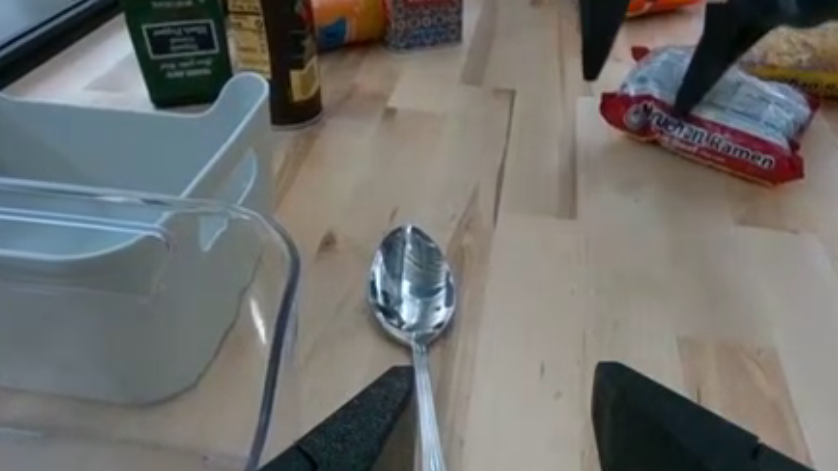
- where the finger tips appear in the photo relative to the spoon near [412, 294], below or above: below
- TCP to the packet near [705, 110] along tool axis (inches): 11.4
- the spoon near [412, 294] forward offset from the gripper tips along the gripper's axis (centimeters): 15.7
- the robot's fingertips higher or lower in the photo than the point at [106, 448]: higher
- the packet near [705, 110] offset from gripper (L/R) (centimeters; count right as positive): +14.2
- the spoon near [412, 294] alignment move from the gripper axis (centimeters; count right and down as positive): [-2.7, +4.3]
